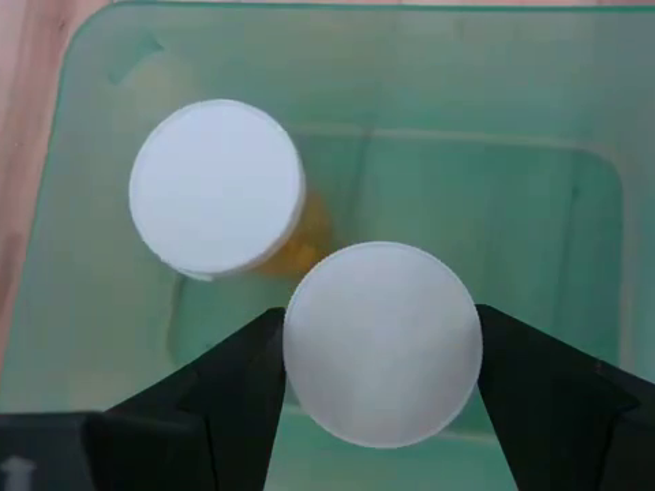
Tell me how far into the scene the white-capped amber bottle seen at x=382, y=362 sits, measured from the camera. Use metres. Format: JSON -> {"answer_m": 0.094}
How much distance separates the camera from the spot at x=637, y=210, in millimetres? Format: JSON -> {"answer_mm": 154}
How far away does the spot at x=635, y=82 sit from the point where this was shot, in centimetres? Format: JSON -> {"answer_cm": 16.1}
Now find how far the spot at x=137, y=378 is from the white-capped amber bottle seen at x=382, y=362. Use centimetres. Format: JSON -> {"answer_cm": 12.3}
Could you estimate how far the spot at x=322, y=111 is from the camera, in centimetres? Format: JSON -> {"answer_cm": 17.9}
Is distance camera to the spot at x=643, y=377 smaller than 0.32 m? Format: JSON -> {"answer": true}
